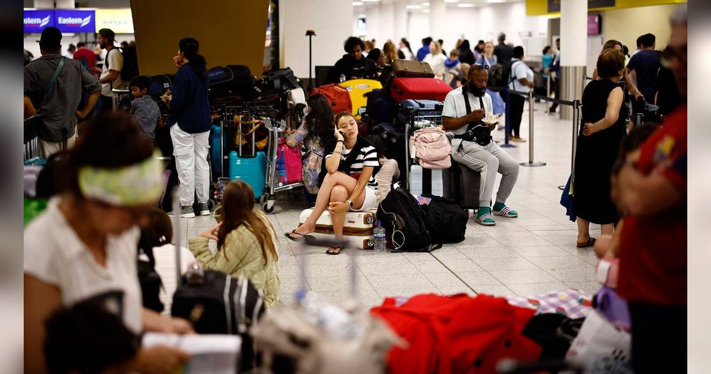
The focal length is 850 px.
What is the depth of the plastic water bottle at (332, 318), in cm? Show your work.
Edges: (297, 290), (357, 337)
Physical size ≈ 24.0 cm
Size in the image = √((357 - 297)² + (337 - 290)²) = 76 px
Depth = focal length · physical size / size in the image = 850 · 24.0 / 76 = 268.4 cm
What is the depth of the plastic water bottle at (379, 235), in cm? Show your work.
Edges: (379, 220), (379, 251)
Physical size ≈ 24.5 cm
Size in the image = 251 - 220 = 31 px
Depth = focal length · physical size / size in the image = 850 · 24.5 / 31 = 671.8 cm
